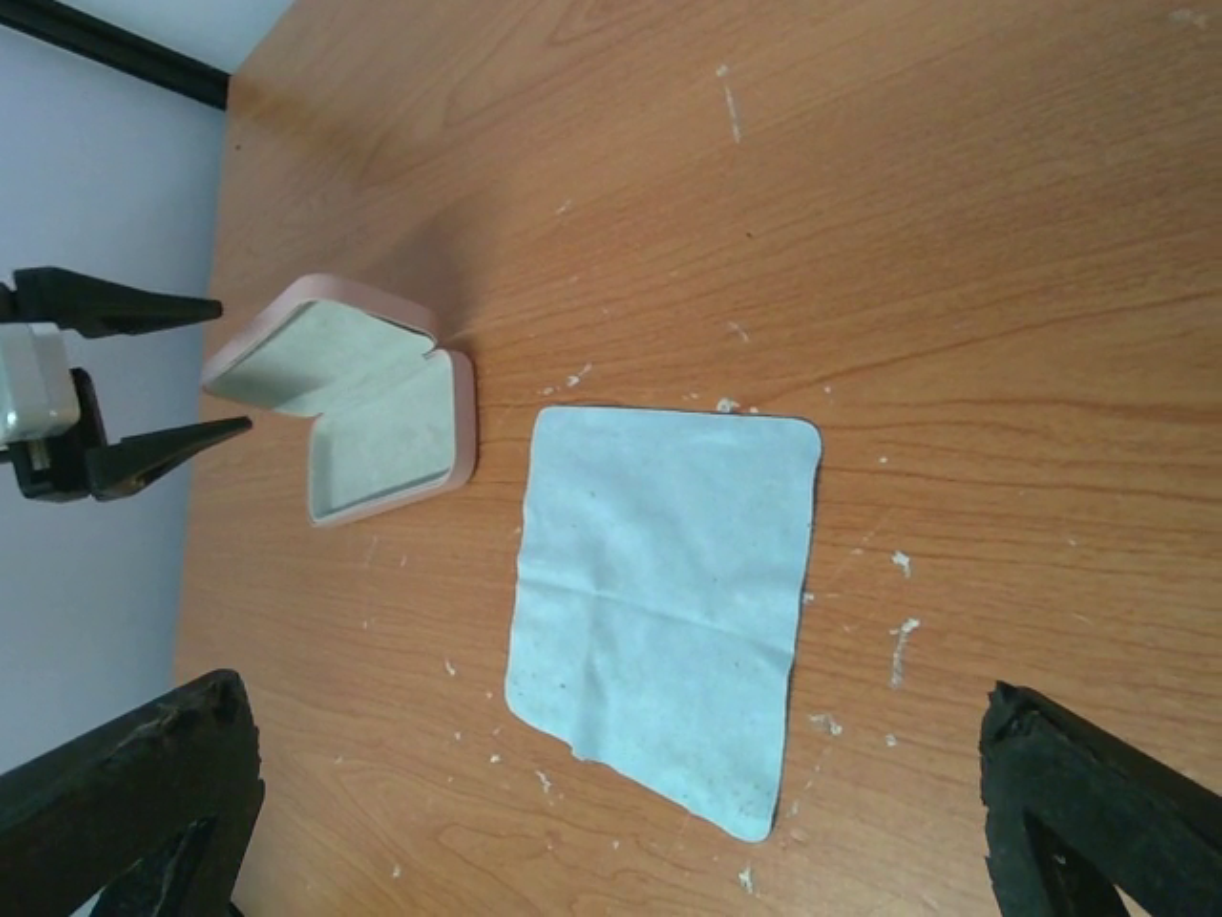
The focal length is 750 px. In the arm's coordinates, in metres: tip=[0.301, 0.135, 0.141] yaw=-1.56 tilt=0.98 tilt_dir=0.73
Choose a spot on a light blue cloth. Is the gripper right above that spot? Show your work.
Light blue cloth: at (669, 516)
Going straight down, the gripper lands at: (995, 654)
Error right in the image ≈ -0.106 m
Error up in the image ≈ 0.044 m
Image right, in the arm's axes = (cos(yaw), sin(yaw)) = (cos(-1.56), sin(-1.56)) = (0.011, -1.000)
Image up, in the arm's axes = (-sin(yaw), cos(yaw)) = (1.000, 0.011)
Move = error right × image right + error up × image up = -0.106 × (0.011, -1.000) + 0.044 × (1.000, 0.011) = (0.043, 0.106) m
Target = tip + move = (0.301, 0.135) + (0.043, 0.106) = (0.344, 0.241) m
Distance to move = √(0.043² + 0.106²) = 0.114 m
Lined up (within 0.02 m)? 0.114 ≥ 0.02, so no
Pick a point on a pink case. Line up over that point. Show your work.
Pink case: at (249, 373)
Going straight down, the gripper lands at: (995, 654)
Error right in the image ≈ -0.338 m
Error up in the image ≈ 0.136 m
Image right, in the arm's axes = (cos(yaw), sin(yaw)) = (cos(-1.56), sin(-1.56)) = (0.011, -1.000)
Image up, in the arm's axes = (-sin(yaw), cos(yaw)) = (1.000, 0.011)
Move = error right × image right + error up × image up = -0.338 × (0.011, -1.000) + 0.136 × (1.000, 0.011) = (0.132, 0.339) m
Target = tip + move = (0.301, 0.135) + (0.132, 0.339) = (0.433, 0.474) m
Distance to move = √(0.132² + 0.339²) = 0.364 m
Lined up before moving (within 0.02 m)? 0.364 ≥ 0.02, so no
